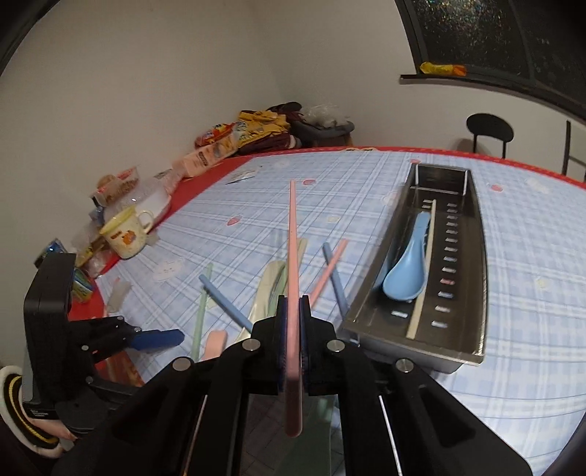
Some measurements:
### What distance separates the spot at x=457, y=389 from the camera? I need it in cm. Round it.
10 cm.

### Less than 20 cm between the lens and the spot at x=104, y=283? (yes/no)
No.

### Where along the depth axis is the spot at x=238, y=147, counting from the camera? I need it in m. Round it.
0.87 m.

